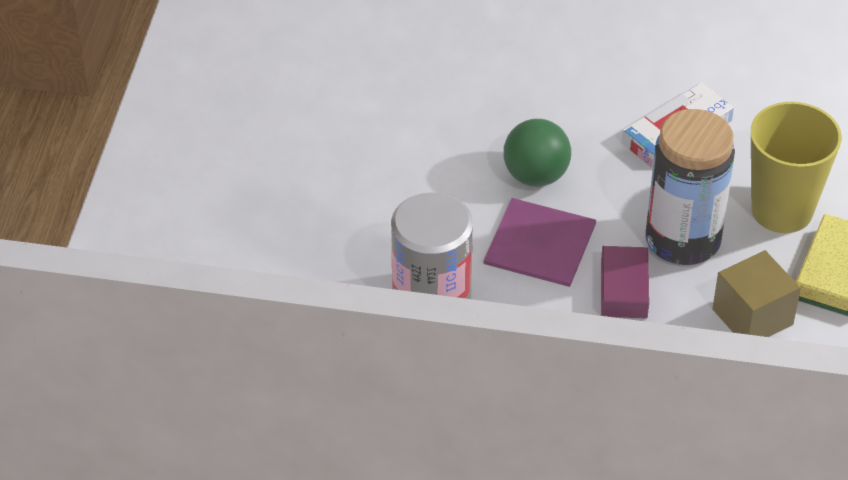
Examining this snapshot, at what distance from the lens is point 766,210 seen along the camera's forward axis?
2.07 m

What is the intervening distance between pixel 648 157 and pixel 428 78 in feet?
0.82

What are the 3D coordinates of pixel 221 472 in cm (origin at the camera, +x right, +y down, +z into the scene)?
(-13.0, 14.9, 139.2)

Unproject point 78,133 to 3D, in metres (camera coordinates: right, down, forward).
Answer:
(-0.542, -0.167, 3.397)

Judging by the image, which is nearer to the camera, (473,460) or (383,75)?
(473,460)

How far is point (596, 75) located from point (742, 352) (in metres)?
1.03

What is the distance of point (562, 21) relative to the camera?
2.29m

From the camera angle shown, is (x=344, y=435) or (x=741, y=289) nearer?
(x=344, y=435)

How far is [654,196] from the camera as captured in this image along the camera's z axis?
201.8cm

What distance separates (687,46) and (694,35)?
0.02 m

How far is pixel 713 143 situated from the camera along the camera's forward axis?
1.97 metres

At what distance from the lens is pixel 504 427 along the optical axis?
1306 mm

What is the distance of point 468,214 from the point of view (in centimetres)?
195.8

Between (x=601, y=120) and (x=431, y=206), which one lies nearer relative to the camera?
(x=431, y=206)

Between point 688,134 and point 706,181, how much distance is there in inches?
1.81

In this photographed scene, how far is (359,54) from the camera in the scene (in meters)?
2.26

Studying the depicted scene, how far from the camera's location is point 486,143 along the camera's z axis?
2.17m

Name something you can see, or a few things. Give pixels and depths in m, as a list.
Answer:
- jar (690,186): 1.974 m
- block (624,282): 2.016 m
